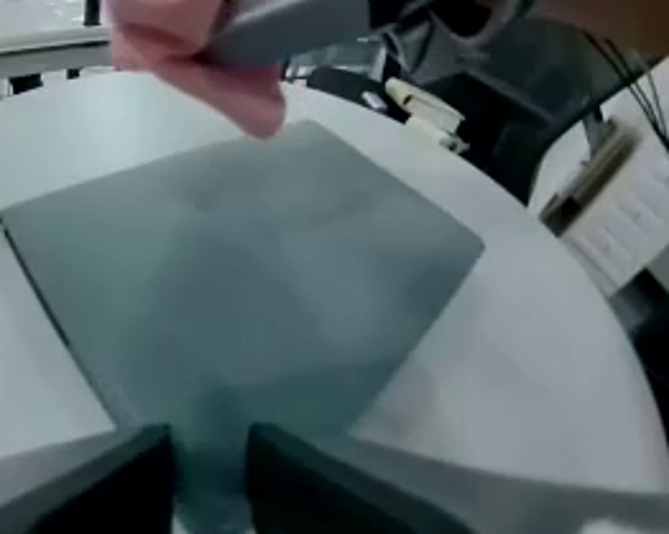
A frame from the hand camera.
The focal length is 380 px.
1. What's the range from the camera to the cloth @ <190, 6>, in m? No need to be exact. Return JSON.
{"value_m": 0.08}
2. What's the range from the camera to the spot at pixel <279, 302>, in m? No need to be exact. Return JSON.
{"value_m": 0.16}
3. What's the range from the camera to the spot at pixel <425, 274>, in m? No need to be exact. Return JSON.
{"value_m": 0.22}
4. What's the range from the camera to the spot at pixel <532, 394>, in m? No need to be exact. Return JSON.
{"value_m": 0.21}
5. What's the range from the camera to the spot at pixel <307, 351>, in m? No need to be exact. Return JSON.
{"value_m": 0.15}
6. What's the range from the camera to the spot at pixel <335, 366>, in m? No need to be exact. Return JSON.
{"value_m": 0.15}
